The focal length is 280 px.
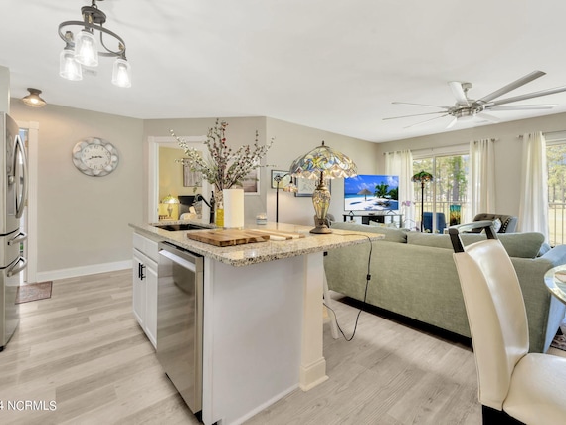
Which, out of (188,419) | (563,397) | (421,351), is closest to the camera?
(563,397)

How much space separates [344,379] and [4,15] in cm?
343

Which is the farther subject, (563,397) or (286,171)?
(286,171)

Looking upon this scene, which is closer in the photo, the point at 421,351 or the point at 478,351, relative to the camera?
the point at 478,351

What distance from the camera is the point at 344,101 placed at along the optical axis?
3.76 metres

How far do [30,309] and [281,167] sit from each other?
3.59 meters

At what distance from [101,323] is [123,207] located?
234 cm

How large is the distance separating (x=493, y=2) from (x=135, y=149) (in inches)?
181

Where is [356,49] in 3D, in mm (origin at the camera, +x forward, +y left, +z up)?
(2441, -653, 1444)

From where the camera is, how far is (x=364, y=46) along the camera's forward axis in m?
2.39

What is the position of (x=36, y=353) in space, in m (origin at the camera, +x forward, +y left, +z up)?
(2.01, 1.78, -1.02)

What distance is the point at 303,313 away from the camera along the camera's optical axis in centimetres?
166

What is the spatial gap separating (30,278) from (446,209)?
23.9 feet

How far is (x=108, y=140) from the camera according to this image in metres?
4.19

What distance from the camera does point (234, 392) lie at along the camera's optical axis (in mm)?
1371

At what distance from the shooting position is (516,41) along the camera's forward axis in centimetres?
229

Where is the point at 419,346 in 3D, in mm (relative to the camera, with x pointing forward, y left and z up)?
(2117, -1050, -1033)

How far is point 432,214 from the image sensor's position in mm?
5988

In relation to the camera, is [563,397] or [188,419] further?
[188,419]

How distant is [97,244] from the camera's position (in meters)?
4.14

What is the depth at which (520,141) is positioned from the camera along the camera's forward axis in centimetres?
474

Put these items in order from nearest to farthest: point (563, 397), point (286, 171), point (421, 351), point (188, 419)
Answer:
point (563, 397)
point (188, 419)
point (421, 351)
point (286, 171)

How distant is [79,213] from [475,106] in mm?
5372
